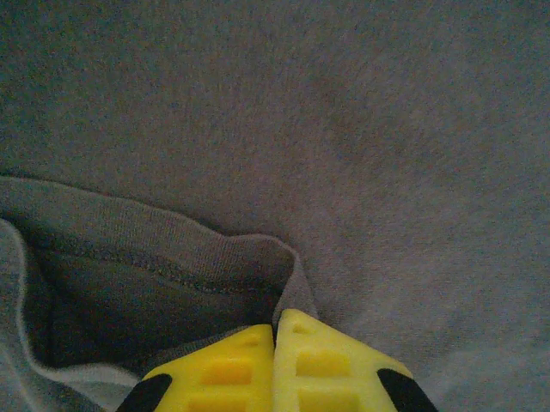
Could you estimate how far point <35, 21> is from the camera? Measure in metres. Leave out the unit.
0.090
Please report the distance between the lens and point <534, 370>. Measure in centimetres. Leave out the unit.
13.2
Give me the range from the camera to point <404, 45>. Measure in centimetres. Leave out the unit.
9.3
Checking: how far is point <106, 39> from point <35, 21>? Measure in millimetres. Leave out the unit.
19
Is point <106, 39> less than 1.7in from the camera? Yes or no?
no
